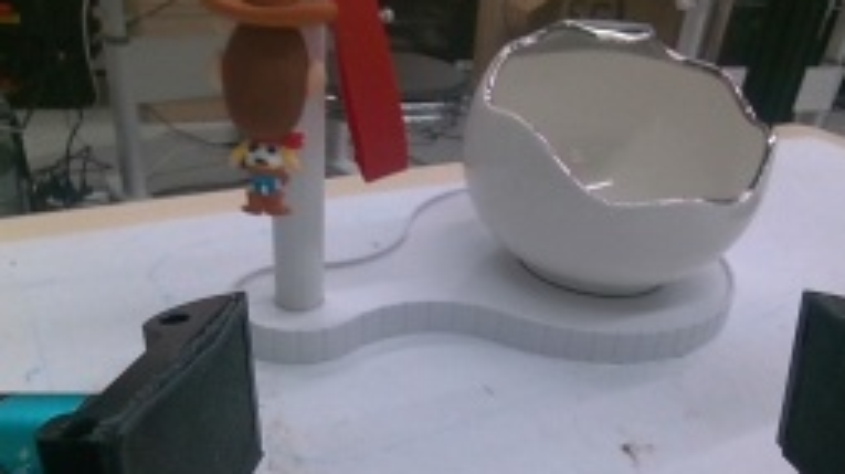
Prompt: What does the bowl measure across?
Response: Roughly 0.127m

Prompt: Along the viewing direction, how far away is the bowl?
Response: Roughly 0.379m

